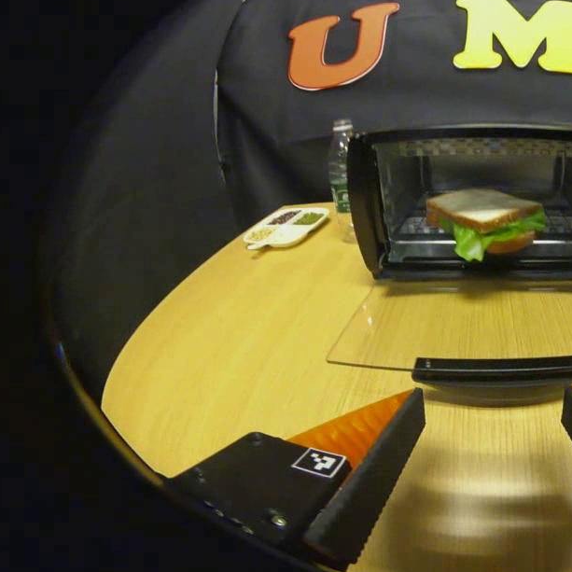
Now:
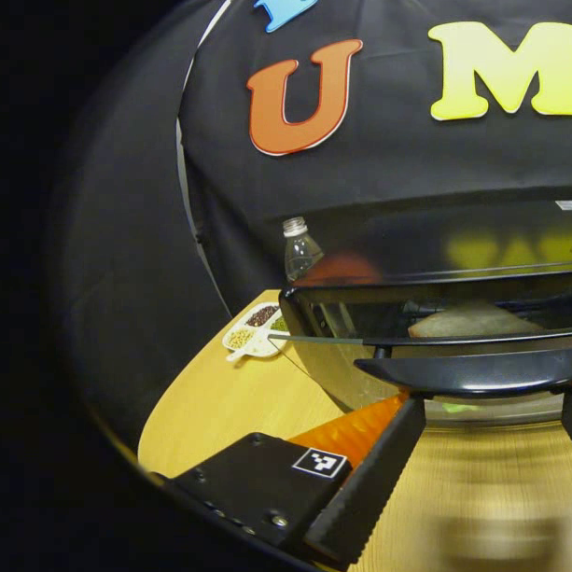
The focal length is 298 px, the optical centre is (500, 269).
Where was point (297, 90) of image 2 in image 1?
[336, 39]
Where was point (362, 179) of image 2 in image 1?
[388, 111]
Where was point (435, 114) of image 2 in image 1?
[456, 63]
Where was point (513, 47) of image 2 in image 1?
[527, 17]
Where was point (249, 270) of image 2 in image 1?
[267, 191]
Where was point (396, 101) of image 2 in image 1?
[423, 52]
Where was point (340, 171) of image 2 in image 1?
[369, 104]
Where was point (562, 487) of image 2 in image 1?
[546, 325]
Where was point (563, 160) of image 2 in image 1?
[560, 107]
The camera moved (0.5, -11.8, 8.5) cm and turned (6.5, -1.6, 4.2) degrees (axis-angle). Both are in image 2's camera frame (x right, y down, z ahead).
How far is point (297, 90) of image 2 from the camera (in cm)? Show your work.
Same point in image 1: (336, 39)
Lens distortion: too large to triangulate
Estimated depth ≈ 40.8 cm
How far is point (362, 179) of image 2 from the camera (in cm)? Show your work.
Same point in image 1: (388, 111)
Lens distortion: too large to triangulate
Estimated depth ≈ 50.2 cm
